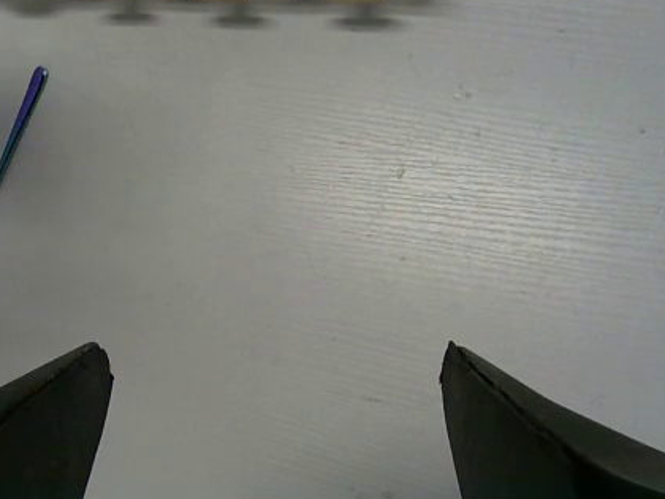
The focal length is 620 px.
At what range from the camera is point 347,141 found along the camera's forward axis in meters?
0.368

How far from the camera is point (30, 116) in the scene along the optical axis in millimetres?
428

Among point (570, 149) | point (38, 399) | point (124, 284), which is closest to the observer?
point (38, 399)

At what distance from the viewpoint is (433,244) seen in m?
0.348

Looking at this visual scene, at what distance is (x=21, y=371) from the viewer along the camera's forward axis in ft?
1.335

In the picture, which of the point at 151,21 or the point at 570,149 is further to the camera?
the point at 151,21

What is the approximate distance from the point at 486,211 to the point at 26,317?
0.308 metres

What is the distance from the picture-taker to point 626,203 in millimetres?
326

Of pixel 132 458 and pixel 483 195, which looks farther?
pixel 132 458

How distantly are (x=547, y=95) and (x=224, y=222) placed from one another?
0.197 m

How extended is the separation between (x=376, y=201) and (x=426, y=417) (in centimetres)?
12.4

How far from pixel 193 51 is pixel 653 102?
26.8 cm

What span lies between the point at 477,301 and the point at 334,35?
0.584 feet

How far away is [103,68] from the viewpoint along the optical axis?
417 millimetres

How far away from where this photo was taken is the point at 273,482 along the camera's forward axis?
1.161ft

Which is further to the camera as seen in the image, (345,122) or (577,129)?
(345,122)

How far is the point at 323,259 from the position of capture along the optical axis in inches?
14.29

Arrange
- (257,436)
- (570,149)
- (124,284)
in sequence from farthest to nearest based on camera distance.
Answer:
(124,284)
(257,436)
(570,149)

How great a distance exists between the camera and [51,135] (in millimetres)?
422

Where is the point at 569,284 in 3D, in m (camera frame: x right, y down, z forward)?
(0.123, 0.019, 0.328)

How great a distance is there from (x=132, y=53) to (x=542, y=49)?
256 millimetres

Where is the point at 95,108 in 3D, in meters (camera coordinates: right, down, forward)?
(-0.159, -0.095, 0.415)

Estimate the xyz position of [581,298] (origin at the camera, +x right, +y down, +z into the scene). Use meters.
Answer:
(0.129, 0.026, 0.326)
